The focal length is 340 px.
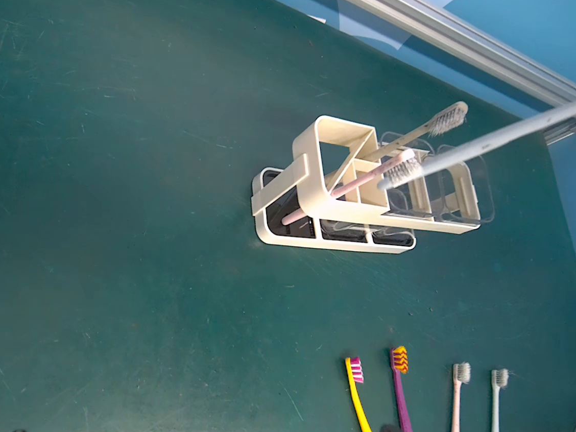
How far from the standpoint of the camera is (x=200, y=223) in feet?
1.134

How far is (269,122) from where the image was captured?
442mm

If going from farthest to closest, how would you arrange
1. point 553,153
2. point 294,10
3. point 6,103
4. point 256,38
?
1. point 553,153
2. point 294,10
3. point 256,38
4. point 6,103

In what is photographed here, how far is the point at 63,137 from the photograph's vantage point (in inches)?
11.42

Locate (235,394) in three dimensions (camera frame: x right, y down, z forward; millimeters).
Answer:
(-50, 158, 314)

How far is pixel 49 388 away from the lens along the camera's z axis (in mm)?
227

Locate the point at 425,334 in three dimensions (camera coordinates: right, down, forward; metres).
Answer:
(0.165, 0.141, 0.478)

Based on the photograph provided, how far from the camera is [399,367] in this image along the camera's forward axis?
0.424 meters

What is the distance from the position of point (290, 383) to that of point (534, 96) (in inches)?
25.24

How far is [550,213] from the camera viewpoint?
0.744 m

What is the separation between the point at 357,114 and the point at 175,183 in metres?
0.303

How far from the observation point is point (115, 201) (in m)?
0.301

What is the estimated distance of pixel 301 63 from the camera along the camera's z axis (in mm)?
507

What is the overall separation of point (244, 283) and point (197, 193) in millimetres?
101

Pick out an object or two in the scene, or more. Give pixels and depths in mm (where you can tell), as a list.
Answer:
- toothbrush holder [307,156]: 318 mm
- beige brush [408,137]
- pink-handled brush [372,176]

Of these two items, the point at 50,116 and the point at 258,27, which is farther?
the point at 258,27

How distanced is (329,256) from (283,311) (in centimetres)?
9.3

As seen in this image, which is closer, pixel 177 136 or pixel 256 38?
pixel 177 136
